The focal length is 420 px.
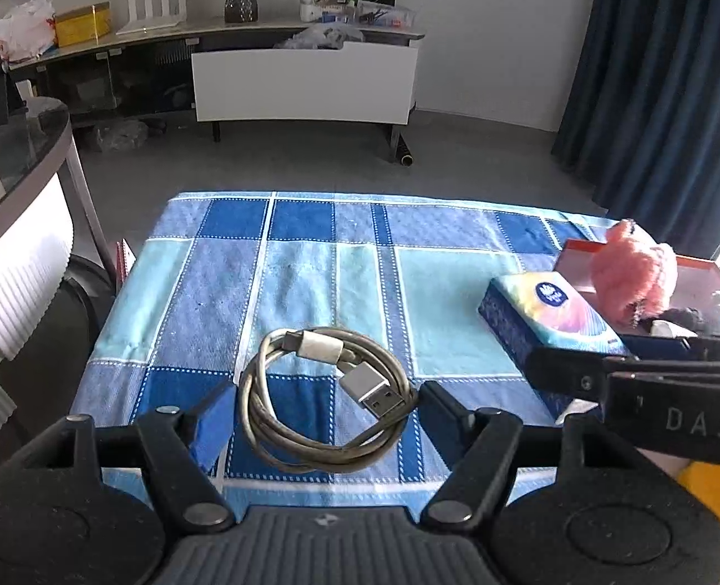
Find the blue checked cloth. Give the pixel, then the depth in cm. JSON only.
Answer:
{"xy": [308, 262], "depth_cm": 32.8}

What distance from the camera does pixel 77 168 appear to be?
52.9cm

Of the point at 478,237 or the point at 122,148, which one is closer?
the point at 478,237

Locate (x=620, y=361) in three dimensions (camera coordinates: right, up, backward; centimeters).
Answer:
(8.1, -2.1, -10.8)

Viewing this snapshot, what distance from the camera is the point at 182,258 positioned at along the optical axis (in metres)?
0.317

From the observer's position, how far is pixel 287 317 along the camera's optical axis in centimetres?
28.4

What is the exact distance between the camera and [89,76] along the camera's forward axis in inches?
39.35

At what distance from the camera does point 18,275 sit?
0.373m

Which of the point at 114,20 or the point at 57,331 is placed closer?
the point at 57,331

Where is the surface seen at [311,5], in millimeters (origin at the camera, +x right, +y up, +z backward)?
(-123, 826, -981)

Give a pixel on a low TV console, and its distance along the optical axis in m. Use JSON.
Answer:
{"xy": [304, 79], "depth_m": 0.975}

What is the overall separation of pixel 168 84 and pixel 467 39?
1056mm

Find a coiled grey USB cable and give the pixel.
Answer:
(325, 400)

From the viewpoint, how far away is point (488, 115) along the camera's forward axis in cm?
152.2

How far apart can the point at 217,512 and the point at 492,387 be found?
0.229m

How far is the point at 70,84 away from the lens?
996 millimetres

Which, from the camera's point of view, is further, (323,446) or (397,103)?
(397,103)

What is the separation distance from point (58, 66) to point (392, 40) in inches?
41.48

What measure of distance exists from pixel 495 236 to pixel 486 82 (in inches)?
52.81

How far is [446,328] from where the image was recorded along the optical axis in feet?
0.955
